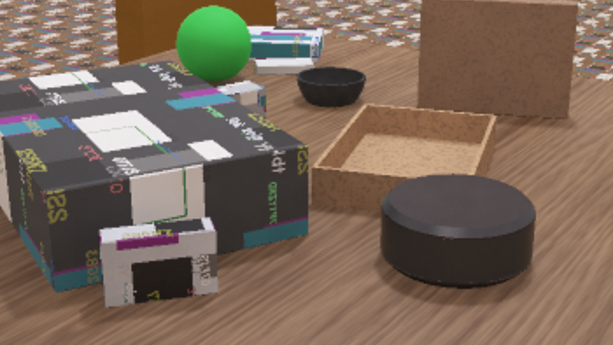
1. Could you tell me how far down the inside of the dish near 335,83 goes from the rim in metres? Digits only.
0.017
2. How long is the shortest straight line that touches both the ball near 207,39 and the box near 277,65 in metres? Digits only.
0.013
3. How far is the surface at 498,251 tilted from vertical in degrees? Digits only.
0
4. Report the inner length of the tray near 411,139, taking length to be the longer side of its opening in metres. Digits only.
0.134
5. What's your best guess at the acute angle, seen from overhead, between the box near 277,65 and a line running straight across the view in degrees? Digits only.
7
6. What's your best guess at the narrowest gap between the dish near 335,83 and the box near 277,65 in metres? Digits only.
0.056
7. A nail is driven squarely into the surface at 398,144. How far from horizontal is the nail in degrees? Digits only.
89
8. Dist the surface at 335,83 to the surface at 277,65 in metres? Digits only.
0.076
